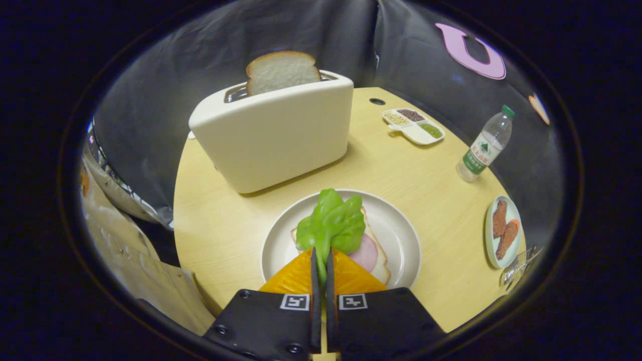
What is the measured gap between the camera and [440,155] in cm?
31.4

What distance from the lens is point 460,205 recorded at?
9.55 inches

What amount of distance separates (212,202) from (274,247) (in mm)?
159

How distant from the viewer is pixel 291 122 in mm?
167

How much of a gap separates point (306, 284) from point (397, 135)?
15.12 inches

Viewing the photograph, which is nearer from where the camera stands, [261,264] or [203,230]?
[261,264]

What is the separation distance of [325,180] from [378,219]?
0.386 feet

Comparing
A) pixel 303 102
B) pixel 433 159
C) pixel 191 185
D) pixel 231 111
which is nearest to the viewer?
pixel 231 111

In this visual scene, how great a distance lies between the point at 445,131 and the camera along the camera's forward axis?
371 mm

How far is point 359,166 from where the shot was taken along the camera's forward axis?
29.9 cm

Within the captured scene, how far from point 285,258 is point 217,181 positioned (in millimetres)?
214

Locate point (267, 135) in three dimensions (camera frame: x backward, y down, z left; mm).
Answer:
(-168, -66, 65)

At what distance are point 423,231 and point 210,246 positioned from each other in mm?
347

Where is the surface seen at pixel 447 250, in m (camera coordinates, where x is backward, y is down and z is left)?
(-0.200, 0.125, -0.208)

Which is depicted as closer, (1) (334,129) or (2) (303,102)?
(2) (303,102)

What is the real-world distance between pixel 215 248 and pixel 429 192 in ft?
1.26

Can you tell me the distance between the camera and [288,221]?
0.20 meters

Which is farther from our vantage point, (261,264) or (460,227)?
(460,227)

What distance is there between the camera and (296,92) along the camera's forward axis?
13.7 cm

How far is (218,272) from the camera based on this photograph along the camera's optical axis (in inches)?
6.94

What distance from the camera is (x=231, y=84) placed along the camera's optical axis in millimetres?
445

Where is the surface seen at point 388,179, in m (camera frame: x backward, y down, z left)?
(-0.282, -0.015, -0.114)

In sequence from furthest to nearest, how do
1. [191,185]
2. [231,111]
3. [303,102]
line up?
[191,185], [303,102], [231,111]
